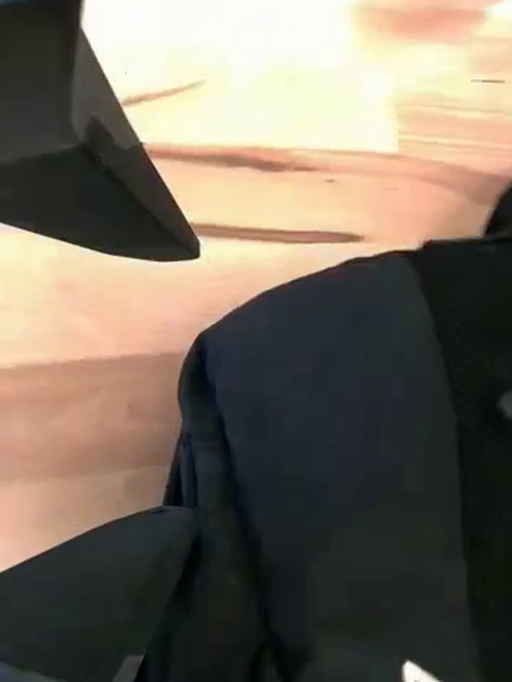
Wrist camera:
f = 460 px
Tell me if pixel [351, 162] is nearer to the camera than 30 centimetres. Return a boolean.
true
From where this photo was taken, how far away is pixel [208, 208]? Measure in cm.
19.7
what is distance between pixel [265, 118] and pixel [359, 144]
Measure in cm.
4.6
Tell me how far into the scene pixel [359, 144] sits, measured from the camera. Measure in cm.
21.6
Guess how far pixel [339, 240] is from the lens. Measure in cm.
21.0
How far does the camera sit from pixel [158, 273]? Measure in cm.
19.0
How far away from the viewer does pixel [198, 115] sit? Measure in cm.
19.9
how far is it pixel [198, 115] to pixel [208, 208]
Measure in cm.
4.1
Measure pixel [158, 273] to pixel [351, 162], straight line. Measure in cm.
10.4
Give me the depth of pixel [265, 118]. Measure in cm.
20.6
